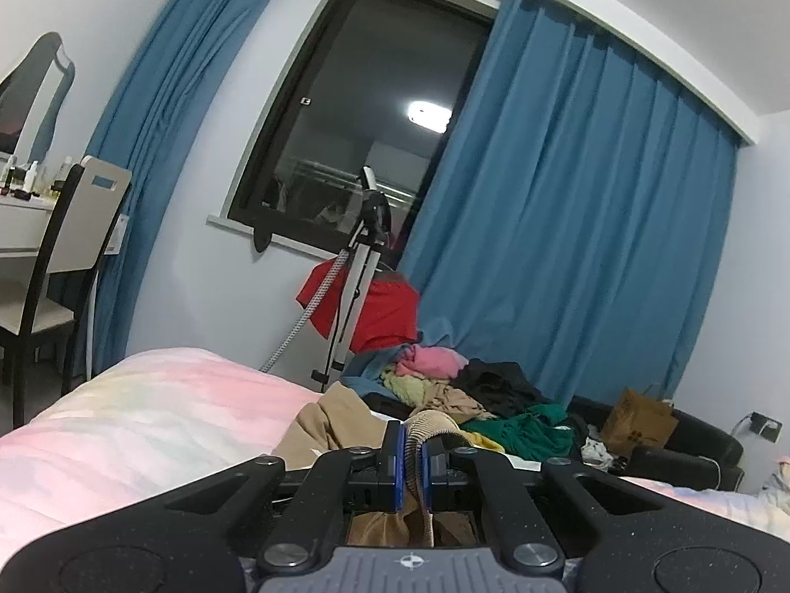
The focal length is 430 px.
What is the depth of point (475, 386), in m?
1.488
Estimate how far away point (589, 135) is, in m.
1.662
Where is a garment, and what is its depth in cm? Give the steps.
Pixel: (501, 388)
Edges: (469, 363), (529, 407)
Size in the image = √((529 − 469)² + (407 − 363)²) = 74 px
True size ≈ 27.4 cm
Distance from the camera = focal length × true size / size in the image = 430 × 27.4 / 74 = 159.2 cm
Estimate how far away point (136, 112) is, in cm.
138.5
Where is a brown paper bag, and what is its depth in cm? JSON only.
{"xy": [641, 419], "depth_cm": 166.7}
